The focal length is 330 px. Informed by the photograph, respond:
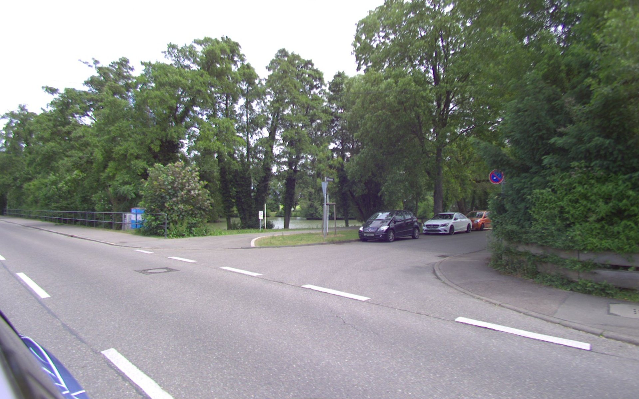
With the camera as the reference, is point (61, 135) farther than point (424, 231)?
Yes

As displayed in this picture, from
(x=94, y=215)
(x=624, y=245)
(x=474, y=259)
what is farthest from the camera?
(x=94, y=215)

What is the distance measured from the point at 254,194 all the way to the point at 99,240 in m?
20.1

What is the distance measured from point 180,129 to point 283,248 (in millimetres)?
13759

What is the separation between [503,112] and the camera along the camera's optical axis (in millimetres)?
8707

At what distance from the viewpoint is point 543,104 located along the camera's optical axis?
701 cm

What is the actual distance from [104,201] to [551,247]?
86.4 feet

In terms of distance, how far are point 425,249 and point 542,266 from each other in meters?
6.18

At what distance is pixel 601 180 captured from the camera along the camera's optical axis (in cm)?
590

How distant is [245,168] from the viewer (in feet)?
107

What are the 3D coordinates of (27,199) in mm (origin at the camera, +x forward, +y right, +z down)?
(43799, -37855, 133)

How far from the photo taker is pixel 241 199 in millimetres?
33586

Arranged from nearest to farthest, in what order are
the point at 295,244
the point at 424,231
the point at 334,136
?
the point at 295,244 → the point at 424,231 → the point at 334,136

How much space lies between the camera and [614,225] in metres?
5.84

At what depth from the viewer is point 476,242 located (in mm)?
15849

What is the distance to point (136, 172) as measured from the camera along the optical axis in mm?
24255

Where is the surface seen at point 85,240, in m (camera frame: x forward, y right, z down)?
(16.73, -11.54, 2.05)

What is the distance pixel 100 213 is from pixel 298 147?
55.0 feet

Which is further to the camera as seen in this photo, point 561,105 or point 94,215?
point 94,215

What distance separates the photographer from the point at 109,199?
24050mm

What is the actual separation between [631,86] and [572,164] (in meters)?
1.60

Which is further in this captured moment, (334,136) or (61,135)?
(334,136)

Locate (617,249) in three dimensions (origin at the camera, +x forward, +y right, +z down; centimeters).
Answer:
(574, 523, 85)
